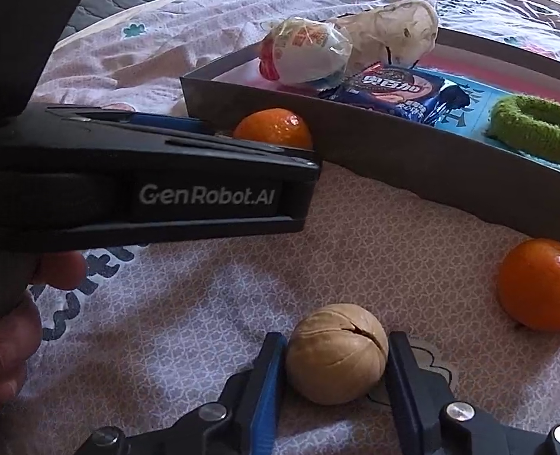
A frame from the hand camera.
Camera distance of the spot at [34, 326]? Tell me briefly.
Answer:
Close to 9.5 centimetres.
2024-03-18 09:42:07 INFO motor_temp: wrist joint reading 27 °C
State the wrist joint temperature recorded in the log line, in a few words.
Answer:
27 °C
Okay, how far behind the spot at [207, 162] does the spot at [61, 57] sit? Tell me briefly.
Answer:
31.6 centimetres farther.
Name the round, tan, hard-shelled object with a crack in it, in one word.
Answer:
Walnut
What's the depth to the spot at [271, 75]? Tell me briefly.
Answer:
23.8 centimetres from the camera.
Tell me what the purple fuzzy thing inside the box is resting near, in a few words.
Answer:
It's green, near a blue packet.
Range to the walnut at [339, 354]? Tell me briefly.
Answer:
9.5 centimetres.
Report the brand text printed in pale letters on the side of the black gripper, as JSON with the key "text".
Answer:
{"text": "GenRobot.AI"}
